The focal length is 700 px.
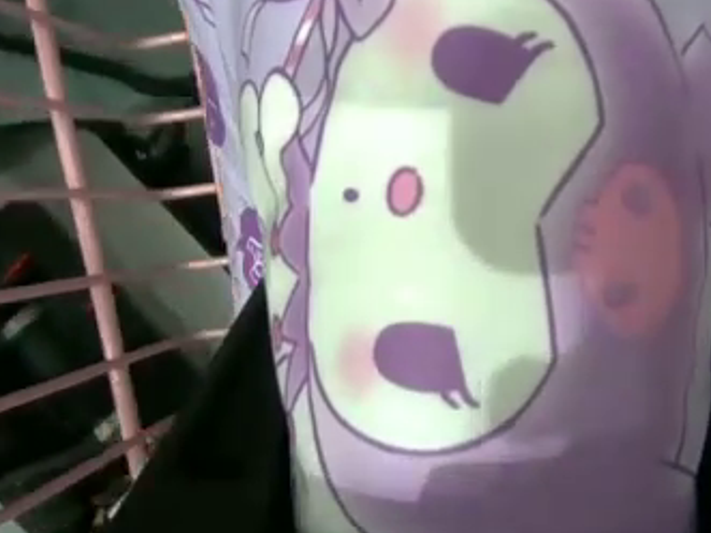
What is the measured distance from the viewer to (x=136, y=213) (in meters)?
0.685

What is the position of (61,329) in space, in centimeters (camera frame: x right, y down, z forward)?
(-29.8, 6.6, 73.7)

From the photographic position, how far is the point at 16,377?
2.517 feet

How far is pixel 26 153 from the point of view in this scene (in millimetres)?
703

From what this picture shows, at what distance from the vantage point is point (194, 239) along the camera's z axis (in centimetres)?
67.4

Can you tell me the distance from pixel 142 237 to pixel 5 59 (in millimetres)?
463

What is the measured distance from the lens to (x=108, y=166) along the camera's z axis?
0.676 meters

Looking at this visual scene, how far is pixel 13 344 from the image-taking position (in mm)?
765

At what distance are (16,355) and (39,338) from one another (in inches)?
1.58

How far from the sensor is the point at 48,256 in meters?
0.729

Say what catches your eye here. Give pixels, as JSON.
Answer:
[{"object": "pack", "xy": [475, 231]}]

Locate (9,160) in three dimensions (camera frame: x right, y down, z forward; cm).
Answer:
(-33.4, -10.2, 71.3)

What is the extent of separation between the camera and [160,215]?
2.232 feet
